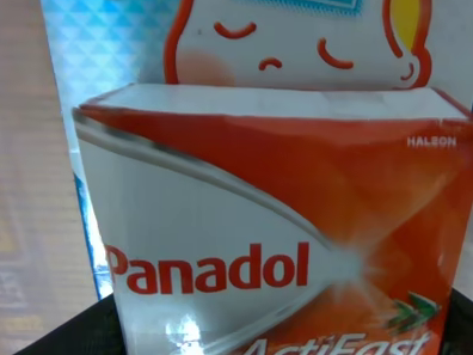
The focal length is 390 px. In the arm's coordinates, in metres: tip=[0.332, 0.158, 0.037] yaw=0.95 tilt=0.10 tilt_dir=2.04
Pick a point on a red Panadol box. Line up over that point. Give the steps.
Red Panadol box: pixel (281, 233)
Where the gripper would land: (287, 314)
Offset right in the image ~ -0.001 m
Offset up in the image ~ 0.031 m
Image right, in the arm's axes = (cos(yaw), sin(yaw)) = (cos(0.95), sin(0.95)) = (0.582, 0.813)
Image up, in the arm's axes = (-sin(yaw), cos(yaw)) = (-0.813, 0.582)
Move = offset right * image right + offset up * image up = -0.001 * (0.582, 0.813) + 0.031 * (-0.813, 0.582) = (-0.026, 0.017) m
Goal = tip + move = (0.332, 0.158) + (-0.026, 0.017) = (0.306, 0.175) m
Length of the move = sqrt((-0.026)**2 + 0.017**2) = 0.031 m
Lined up before moving (within 0.02 m)? 0.031 >= 0.02, so no
